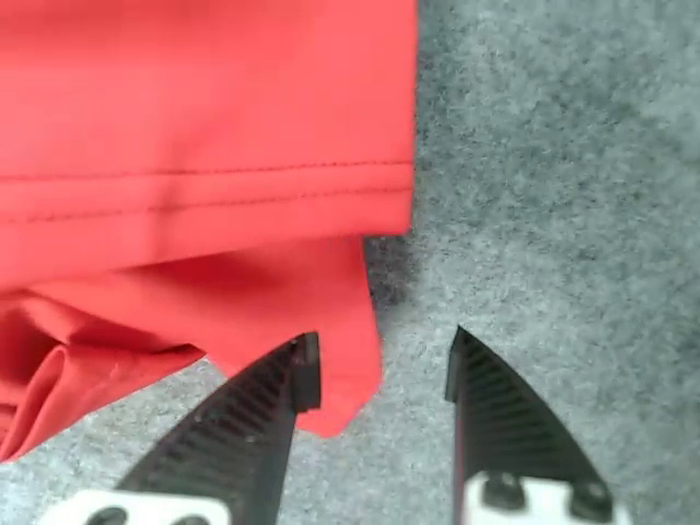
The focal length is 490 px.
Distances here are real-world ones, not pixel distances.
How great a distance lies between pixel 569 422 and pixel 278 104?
0.177 m

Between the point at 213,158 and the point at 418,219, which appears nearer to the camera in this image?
the point at 213,158

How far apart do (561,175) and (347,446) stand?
0.136 m

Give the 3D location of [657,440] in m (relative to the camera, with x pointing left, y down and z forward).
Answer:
(-0.132, 0.075, 0.210)

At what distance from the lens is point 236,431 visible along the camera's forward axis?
0.094 meters

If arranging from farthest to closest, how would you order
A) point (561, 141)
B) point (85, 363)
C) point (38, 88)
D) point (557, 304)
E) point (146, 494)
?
point (557, 304) > point (561, 141) > point (85, 363) > point (38, 88) > point (146, 494)

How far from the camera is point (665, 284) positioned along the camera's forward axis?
186 mm

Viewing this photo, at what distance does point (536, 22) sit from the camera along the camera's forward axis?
0.155 metres

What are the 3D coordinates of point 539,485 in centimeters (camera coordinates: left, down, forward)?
(-3.0, 3.5, 7.8)

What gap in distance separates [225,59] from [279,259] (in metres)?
0.052

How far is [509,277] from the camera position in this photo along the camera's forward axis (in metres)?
0.184

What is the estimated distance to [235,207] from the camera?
11.2 centimetres

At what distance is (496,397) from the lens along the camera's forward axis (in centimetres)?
10.3

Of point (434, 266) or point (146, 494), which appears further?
point (434, 266)

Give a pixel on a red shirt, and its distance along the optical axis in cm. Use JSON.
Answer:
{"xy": [198, 131], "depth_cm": 10.6}

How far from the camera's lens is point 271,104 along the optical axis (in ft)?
0.353

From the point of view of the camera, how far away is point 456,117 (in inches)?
6.49
